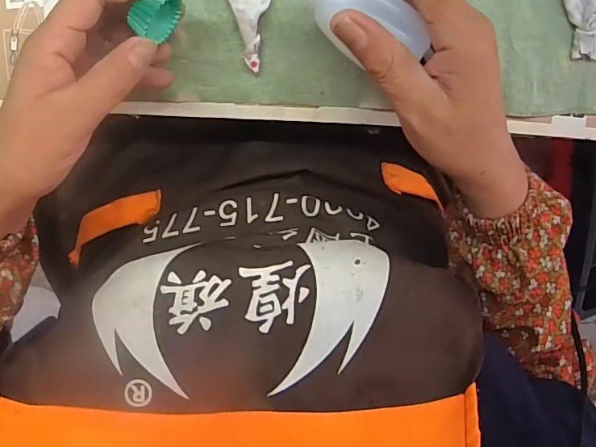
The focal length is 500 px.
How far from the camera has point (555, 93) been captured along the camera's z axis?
1.113 feet

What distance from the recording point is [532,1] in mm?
307

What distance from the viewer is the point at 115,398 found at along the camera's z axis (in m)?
0.233

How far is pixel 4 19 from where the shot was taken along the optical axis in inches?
11.09

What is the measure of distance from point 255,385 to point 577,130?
31.0cm

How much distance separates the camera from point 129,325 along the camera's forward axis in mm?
250

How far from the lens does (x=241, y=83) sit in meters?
0.320

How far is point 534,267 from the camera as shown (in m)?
0.288

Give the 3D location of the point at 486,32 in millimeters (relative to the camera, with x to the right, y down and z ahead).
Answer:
(98, -84, 219)

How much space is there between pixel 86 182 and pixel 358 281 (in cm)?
28.3

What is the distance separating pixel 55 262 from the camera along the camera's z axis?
1.494 feet

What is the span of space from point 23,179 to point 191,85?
5.34 inches

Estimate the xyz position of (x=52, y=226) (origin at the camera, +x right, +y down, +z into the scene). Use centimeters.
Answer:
(-24.7, 0.8, 46.2)

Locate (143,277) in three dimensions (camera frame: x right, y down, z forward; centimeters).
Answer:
(-8.5, 3.1, 26.8)

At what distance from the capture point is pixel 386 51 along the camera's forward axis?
0.233m
